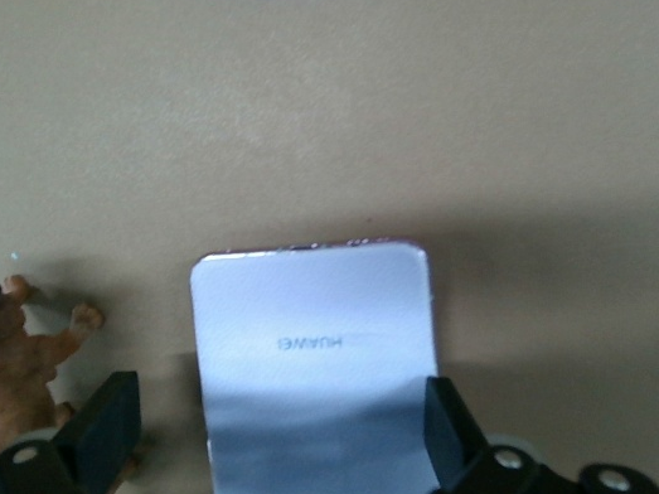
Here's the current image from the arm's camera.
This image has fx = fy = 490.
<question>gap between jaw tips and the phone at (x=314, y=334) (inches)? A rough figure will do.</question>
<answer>That's about 1 in.</answer>
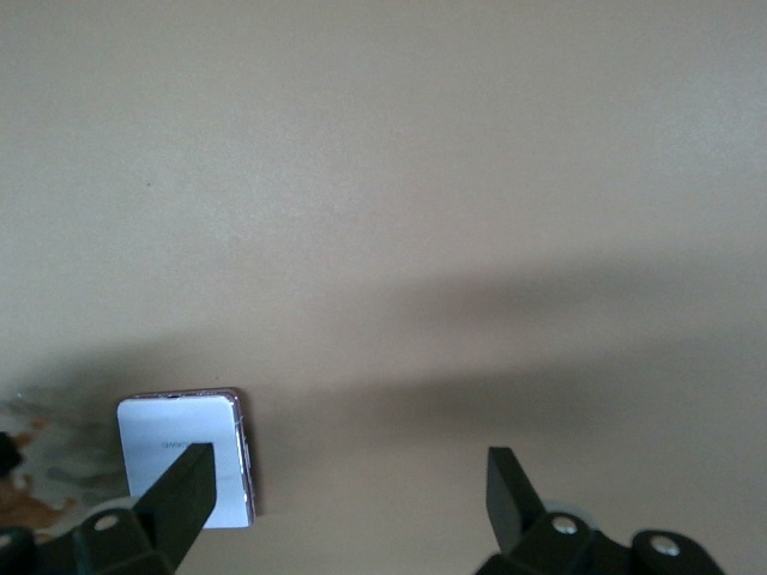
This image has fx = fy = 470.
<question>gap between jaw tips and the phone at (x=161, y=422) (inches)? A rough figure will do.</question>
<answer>That's about 7 in.</answer>
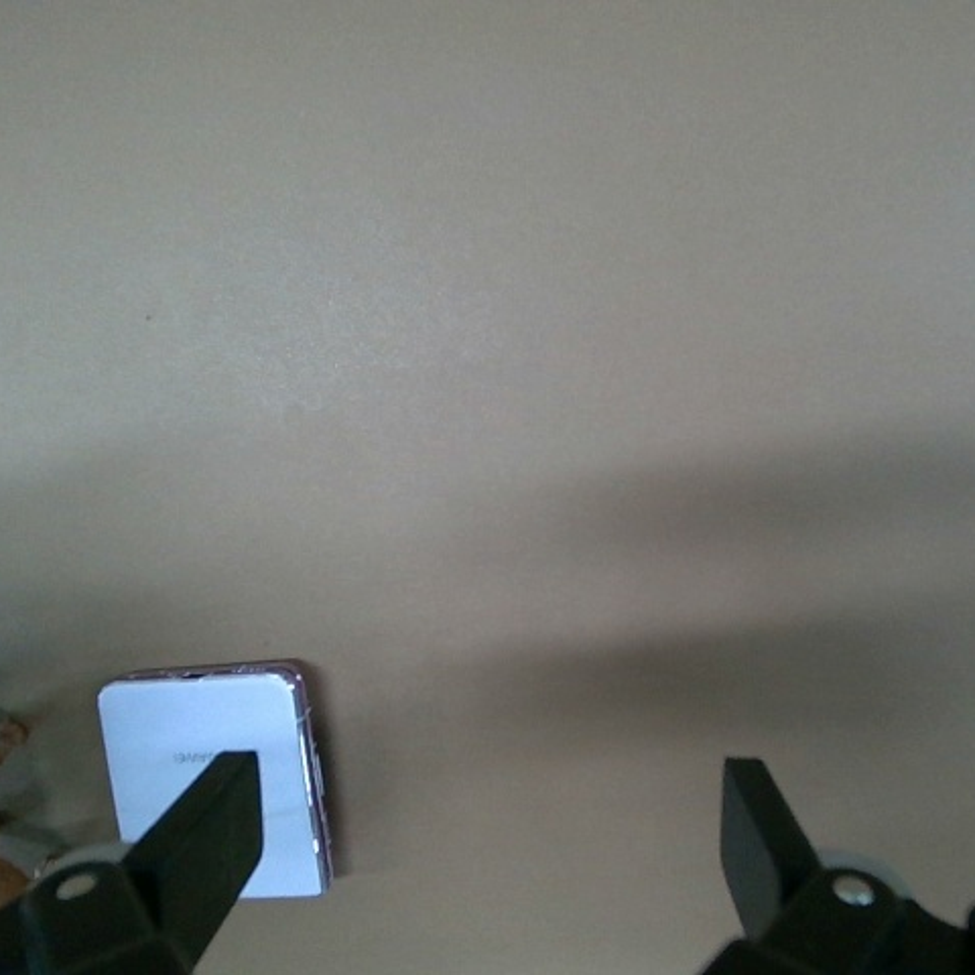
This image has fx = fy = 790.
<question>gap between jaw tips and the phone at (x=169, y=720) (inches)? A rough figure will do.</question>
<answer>That's about 7 in.</answer>
